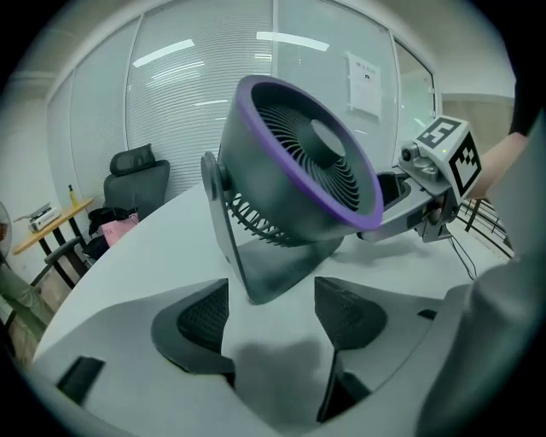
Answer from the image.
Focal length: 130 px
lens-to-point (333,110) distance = 684mm
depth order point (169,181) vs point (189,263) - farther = point (169,181)
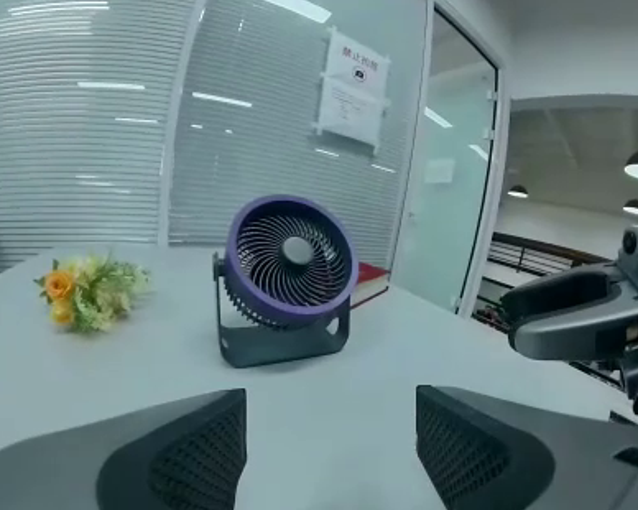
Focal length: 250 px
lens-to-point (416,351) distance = 341mm
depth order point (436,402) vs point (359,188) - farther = point (359,188)
